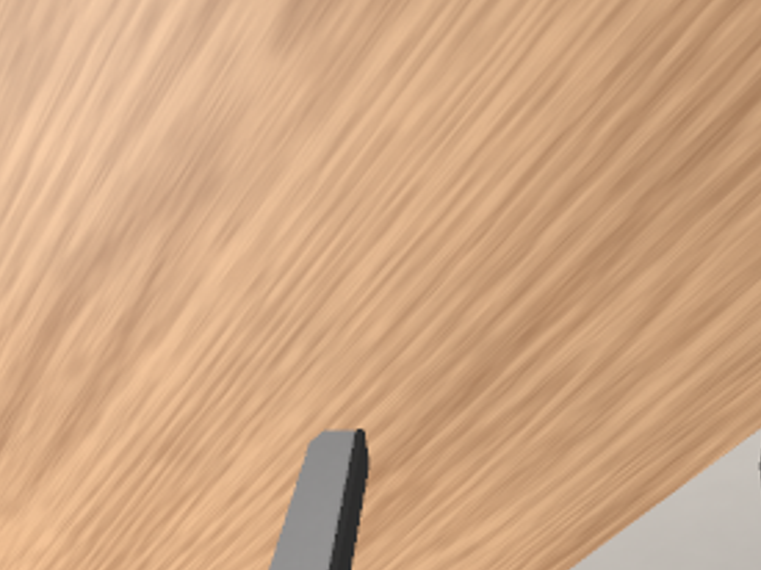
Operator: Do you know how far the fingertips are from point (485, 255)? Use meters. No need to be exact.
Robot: 0.25
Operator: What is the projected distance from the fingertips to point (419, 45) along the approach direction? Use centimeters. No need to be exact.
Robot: 19
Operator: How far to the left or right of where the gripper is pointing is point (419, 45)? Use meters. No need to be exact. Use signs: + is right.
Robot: -0.04
